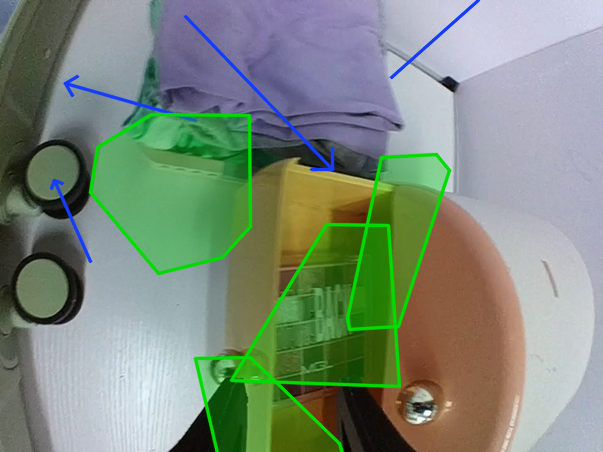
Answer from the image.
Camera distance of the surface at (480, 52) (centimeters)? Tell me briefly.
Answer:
Somewhere near 41.4 centimetres.
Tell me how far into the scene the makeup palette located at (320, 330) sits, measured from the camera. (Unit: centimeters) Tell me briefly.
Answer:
Depth: 22.3 centimetres.
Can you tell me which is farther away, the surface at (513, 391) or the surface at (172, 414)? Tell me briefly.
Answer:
The surface at (172, 414) is the farther one.
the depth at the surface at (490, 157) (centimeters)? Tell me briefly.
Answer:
About 43.9 centimetres from the camera.
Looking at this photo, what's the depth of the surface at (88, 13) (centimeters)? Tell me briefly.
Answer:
Somewhere near 24.8 centimetres.
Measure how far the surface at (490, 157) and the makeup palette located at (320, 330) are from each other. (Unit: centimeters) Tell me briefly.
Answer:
Around 40.4 centimetres, point to point.
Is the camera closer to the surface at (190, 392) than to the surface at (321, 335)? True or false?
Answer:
False
